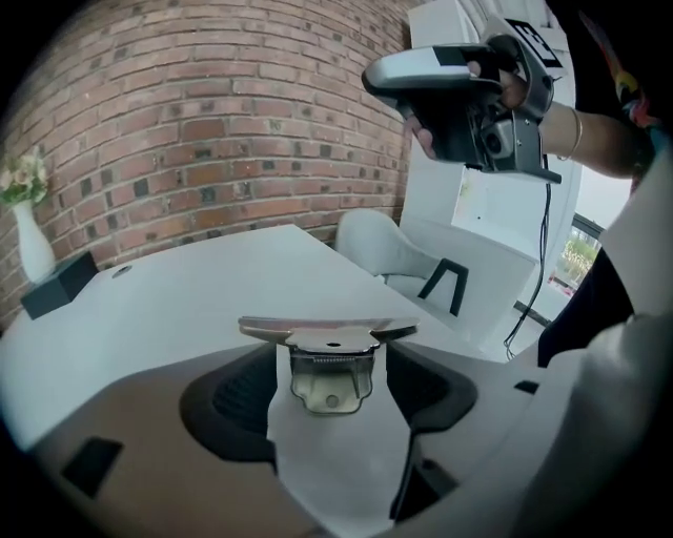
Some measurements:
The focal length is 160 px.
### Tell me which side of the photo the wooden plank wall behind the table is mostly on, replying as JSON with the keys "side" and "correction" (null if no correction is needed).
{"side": "left", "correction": "The wall is made of reddish brick, not wooden planks."}

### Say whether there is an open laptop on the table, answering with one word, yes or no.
No

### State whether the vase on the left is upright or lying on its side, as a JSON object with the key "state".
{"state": "upright"}

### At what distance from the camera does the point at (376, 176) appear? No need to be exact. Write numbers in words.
sixty-five centimetres

